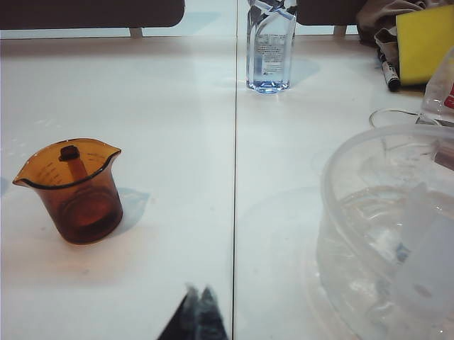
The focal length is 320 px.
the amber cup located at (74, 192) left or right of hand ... left
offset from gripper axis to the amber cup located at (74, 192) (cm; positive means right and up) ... -9.7, -4.4
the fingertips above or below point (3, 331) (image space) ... above
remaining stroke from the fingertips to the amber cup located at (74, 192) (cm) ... 11.1
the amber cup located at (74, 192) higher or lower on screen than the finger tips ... higher
